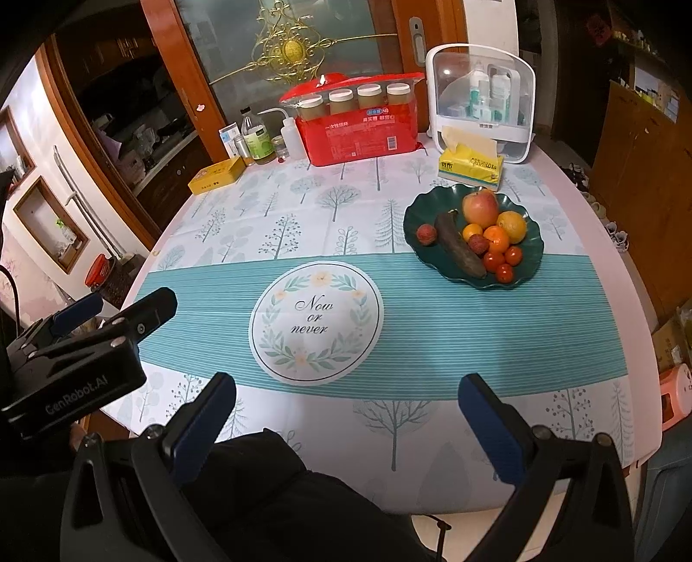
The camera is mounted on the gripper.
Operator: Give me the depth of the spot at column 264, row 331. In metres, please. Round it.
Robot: The camera is 0.38 m from the spot at column 264, row 331.
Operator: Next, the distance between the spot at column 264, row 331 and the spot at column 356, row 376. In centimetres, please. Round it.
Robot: About 16 cm, straight-line.
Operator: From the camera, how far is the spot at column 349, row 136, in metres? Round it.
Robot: Depth: 0.55 m.
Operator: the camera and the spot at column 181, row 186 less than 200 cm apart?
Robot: Yes.
